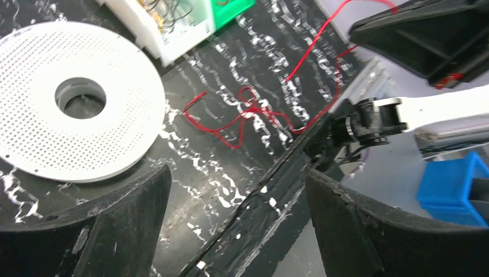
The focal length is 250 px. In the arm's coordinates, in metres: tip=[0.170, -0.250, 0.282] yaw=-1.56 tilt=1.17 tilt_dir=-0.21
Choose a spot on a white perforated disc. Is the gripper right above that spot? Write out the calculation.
White perforated disc: pixel (65, 148)
Spot straight below the gripper: (157, 188)
Error right in the picture: about -0.118 m
Error up in the picture: about 0.040 m
Picture right, in the arm's axes = (cos(yaw), sin(yaw)) = (cos(-1.56), sin(-1.56)) = (0.011, -1.000)
Picture up, in the arm's axes = (-sin(yaw), cos(yaw)) = (1.000, 0.011)
Move = error right * picture right + error up * picture up = -0.118 * (0.011, -1.000) + 0.040 * (1.000, 0.011) = (0.039, 0.118) m
New position = tip + move = (0.170, -0.250) + (0.039, 0.118) = (0.209, -0.132) m
Distance to move = sqrt(0.039^2 + 0.118^2) = 0.124 m
Lined up (within 0.02 m)? 0.124 >= 0.02, so no
